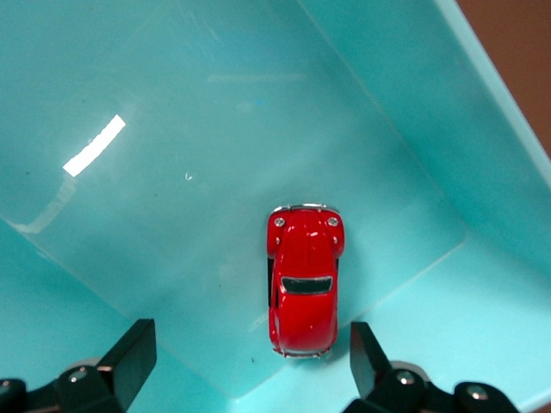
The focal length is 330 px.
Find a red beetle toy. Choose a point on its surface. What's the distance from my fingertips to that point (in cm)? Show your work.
Where the fingertips would meet: pixel (255, 329), depth ≈ 16.4 cm
Red beetle toy: pixel (305, 243), depth ≈ 18.8 cm
Forward = object depth − fingertip depth = 18.8 − 16.4 = 2.4 cm
Right of the fingertips ≈ 2.6 cm
Down from the fingertips ≈ -4.0 cm
Distance = √(forward² + right² + down²) = √(2.4² + 2.6² + (-4.0)²) = 5.3 cm
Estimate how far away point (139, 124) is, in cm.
19.0
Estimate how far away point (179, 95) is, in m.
0.185
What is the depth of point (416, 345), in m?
0.193
